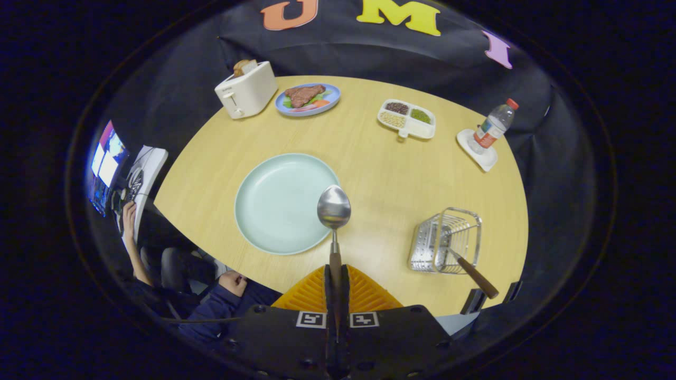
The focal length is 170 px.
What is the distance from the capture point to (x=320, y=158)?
0.360 m

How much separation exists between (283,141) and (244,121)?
21.8 cm

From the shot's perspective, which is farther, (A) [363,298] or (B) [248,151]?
(B) [248,151]

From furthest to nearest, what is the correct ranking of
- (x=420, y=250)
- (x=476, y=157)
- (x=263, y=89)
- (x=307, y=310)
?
(x=263, y=89), (x=476, y=157), (x=420, y=250), (x=307, y=310)

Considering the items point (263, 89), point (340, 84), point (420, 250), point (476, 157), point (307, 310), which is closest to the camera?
point (307, 310)

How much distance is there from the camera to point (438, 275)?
241mm

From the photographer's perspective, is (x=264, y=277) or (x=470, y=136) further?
(x=470, y=136)

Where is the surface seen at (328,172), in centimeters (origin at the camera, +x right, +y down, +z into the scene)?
(-2.6, -4.5, 31.4)

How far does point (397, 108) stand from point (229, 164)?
1.624ft

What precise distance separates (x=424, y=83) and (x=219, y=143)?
0.877 metres

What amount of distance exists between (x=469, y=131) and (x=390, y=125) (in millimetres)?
278

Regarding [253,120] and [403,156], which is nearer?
[403,156]

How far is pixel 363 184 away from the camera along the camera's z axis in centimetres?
32.9

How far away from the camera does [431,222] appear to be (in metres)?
0.244

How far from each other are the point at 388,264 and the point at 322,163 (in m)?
0.241

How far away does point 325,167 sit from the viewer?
316mm

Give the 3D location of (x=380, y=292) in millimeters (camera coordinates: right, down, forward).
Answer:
(24, 73, 90)

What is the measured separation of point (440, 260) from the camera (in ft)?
0.803

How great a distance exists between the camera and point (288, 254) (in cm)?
25.1

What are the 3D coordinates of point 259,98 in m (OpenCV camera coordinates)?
(-0.253, -0.329, 0.388)

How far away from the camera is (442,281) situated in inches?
9.21

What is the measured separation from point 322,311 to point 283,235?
0.747 ft

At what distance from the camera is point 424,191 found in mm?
322
